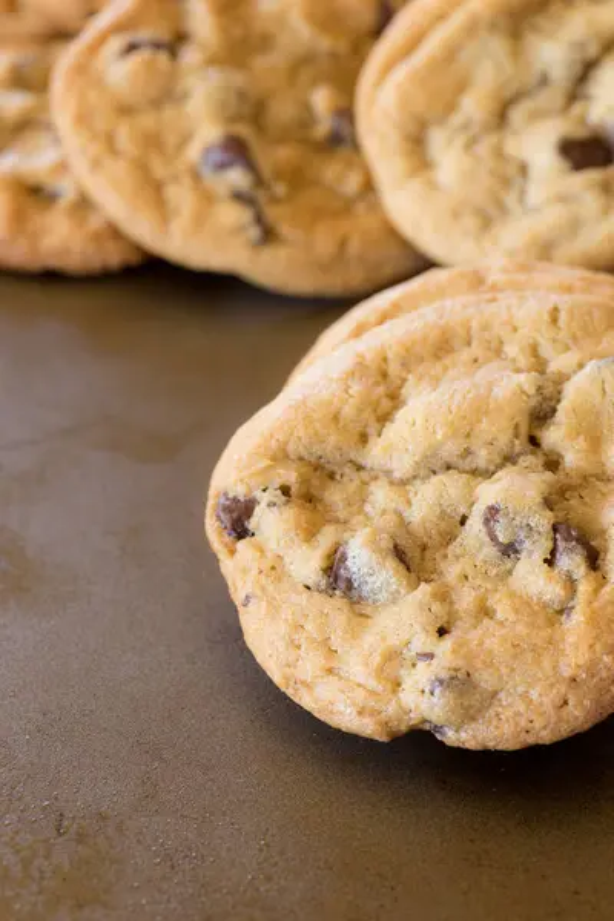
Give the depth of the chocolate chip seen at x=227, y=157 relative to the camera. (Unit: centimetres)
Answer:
about 31.0 centimetres
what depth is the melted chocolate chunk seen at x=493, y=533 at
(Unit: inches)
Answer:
about 8.9 inches
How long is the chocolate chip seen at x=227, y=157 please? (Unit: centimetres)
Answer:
about 1.0 centimetres
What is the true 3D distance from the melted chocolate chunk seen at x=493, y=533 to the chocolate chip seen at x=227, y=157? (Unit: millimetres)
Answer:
about 121 millimetres
